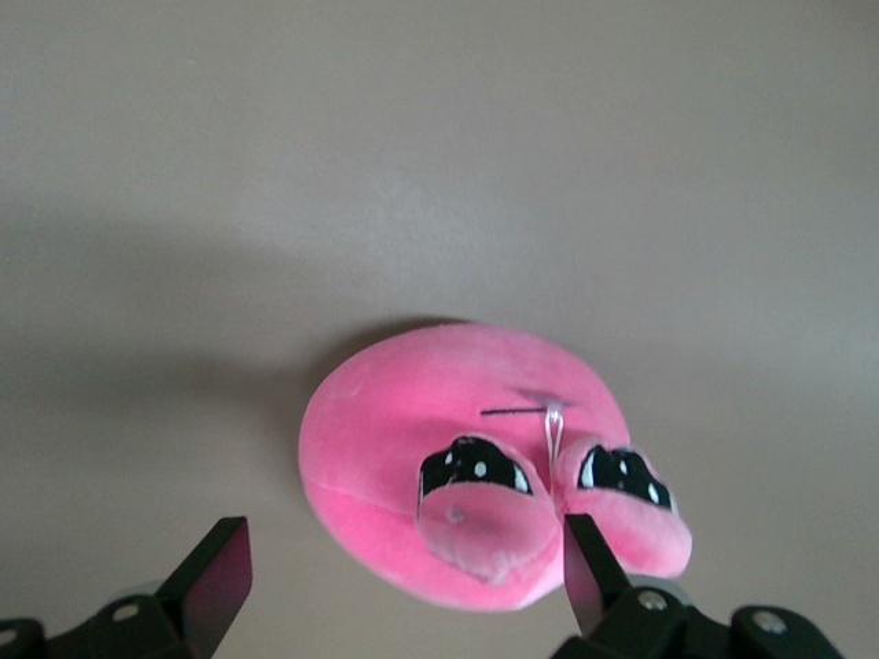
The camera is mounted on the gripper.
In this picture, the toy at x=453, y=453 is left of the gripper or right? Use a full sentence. Relative to the gripper, the toy at x=453, y=453 is on the right.
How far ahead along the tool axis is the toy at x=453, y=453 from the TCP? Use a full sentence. Only counting the approach direction, the toy at x=453, y=453 is forward of the fingertip plane by 4 cm.
